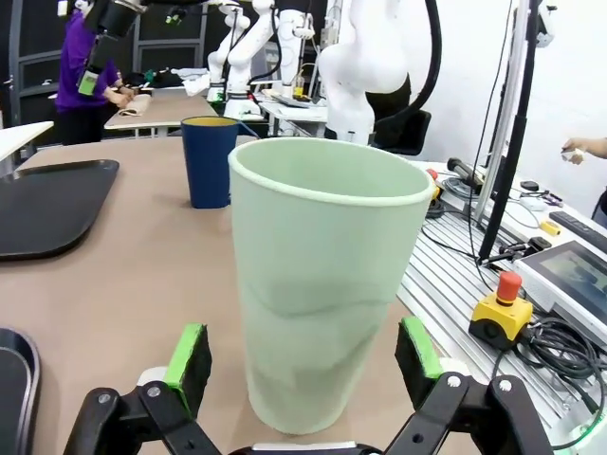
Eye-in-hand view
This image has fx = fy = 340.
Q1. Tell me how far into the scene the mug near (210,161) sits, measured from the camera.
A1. It's about 41.9 centimetres away.

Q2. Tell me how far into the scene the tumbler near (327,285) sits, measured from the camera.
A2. It's about 12.1 centimetres away.

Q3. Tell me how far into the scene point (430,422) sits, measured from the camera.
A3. It's about 7.5 centimetres away.

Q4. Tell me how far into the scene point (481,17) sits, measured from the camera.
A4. It's about 223.0 centimetres away.

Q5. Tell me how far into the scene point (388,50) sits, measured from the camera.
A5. It's about 62.0 centimetres away.

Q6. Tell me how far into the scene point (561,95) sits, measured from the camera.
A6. It's about 174.9 centimetres away.

